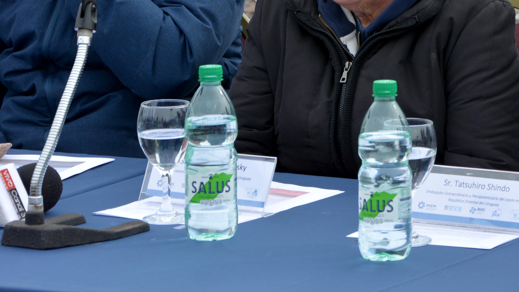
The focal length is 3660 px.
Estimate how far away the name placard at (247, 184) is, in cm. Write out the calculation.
Endpoints: (144, 177), (271, 181)
Real size ~ 15.6 cm
Size in the image = sqrt((271 - 144)**2 + (181 - 177)**2) = 127 px
Depth = focal length * real size / size in the image = 3660 * 15.6 / 127 = 449.6 cm
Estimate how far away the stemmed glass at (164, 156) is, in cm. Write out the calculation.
Endpoints: (163, 99), (158, 223)
Real size ~ 15.2 cm
Size in the image = sqrt((163 - 158)**2 + (223 - 99)**2) = 124 px
Depth = focal length * real size / size in the image = 3660 * 15.2 / 124 = 448.6 cm
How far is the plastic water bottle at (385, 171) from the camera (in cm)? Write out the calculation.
Endpoints: (385, 80), (384, 261)
Real size ~ 21.1 cm
Size in the image = sqrt((385 - 384)**2 + (261 - 80)**2) = 181 px
Depth = focal length * real size / size in the image = 3660 * 21.1 / 181 = 426.7 cm
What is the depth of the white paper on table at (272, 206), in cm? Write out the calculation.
Endpoints: (123, 216), (340, 190)
Real size ~ 27.0 cm
Size in the image = sqrt((340 - 123)**2 + (216 - 190)**2) = 219 px
Depth = focal length * real size / size in the image = 3660 * 27.0 / 219 = 451.2 cm
